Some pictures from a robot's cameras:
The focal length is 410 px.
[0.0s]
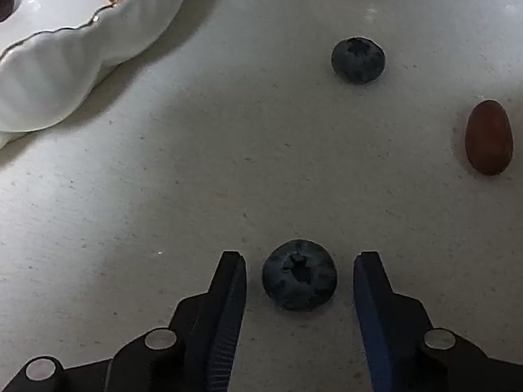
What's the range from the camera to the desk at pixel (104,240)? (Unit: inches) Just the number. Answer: 5.5
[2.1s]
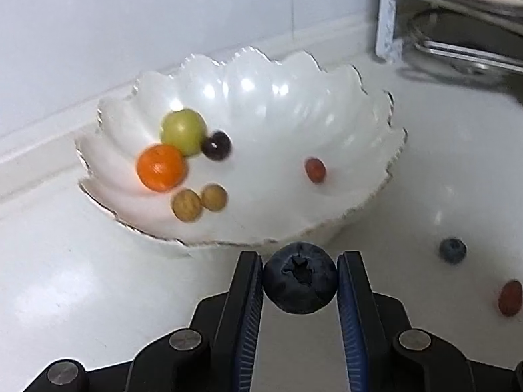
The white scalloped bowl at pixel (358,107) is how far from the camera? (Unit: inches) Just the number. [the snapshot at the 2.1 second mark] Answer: 15.9
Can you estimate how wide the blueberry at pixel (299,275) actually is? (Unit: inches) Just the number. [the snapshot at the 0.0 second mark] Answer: 0.9
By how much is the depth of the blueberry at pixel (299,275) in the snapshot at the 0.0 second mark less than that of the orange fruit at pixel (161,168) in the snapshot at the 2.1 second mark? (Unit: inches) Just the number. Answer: 9.2
